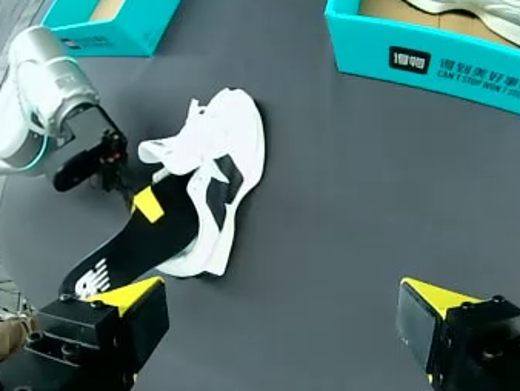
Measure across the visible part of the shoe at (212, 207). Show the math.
True span ≈ 25.4 cm
Edge pixels: (193, 100), (224, 271)
Apparent span = √((224 − 193)² + (271 − 100)²) = 174 px
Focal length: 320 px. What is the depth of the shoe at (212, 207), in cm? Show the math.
Distance = focal length × true span / apparent span = 320 × 25.4 / 174 = 46.7 cm
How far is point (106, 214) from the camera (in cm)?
55.7
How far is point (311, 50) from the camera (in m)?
0.520
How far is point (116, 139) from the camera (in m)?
0.365
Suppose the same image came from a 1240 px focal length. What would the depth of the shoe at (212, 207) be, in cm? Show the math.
Distance = focal length × true span / apparent span = 1240 × 25.4 / 174 = 181.0 cm
